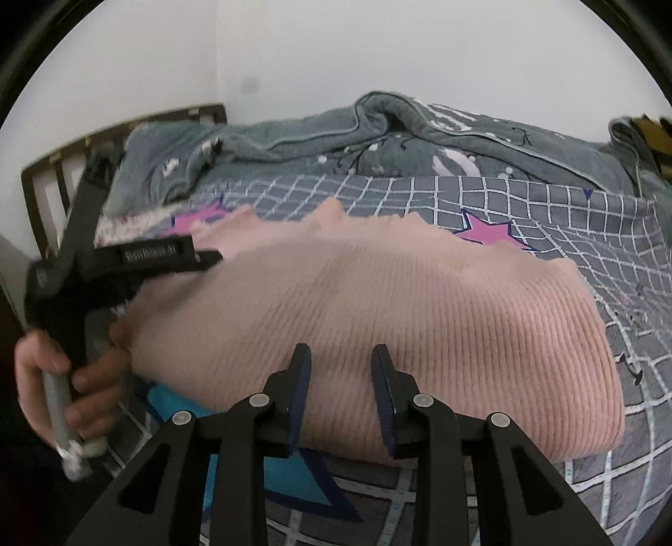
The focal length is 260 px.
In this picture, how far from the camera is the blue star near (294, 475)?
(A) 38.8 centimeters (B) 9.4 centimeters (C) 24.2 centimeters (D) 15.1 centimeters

(B) 9.4 centimeters

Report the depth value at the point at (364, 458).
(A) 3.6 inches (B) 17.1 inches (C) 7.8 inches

(A) 3.6 inches

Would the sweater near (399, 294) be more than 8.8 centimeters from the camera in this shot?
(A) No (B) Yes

(B) Yes

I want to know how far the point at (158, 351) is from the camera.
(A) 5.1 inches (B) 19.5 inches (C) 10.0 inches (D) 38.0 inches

(A) 5.1 inches

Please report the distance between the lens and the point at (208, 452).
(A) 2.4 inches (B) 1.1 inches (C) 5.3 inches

(A) 2.4 inches

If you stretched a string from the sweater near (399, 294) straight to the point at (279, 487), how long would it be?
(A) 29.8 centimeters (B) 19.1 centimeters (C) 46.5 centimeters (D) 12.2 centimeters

(D) 12.2 centimeters

